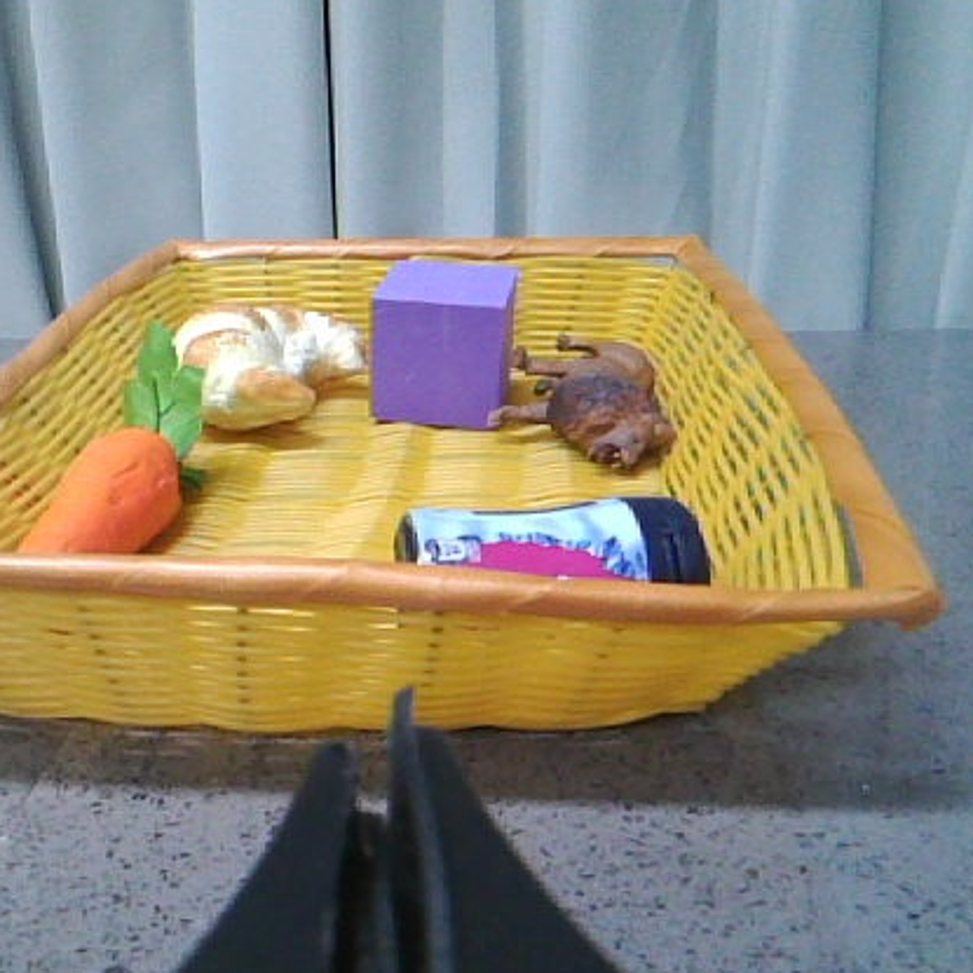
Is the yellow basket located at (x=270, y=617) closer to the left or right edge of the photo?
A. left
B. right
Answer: A.
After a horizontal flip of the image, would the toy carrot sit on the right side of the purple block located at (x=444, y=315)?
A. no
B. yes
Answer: B.
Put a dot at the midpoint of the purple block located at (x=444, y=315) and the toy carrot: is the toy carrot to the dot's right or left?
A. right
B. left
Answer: B.
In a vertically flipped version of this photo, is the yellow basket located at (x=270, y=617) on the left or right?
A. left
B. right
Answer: A.
